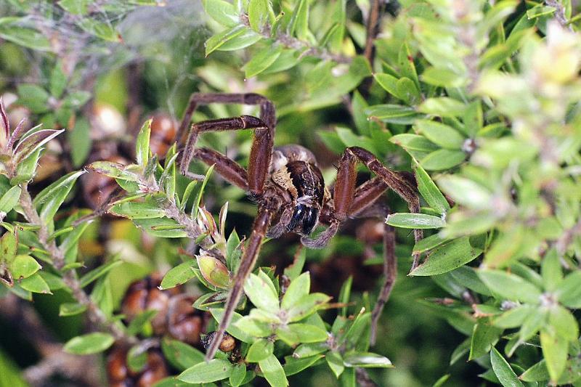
The green leaf at (448, 258) — real length?
0.010m
How broad is the spider at (287, 186)?
(A) 0.025m
(B) 0.040m
B
which one is more distant the green leaf at (448, 258) or the brown seed pod at (148, 301)
(A) the brown seed pod
(B) the green leaf
A
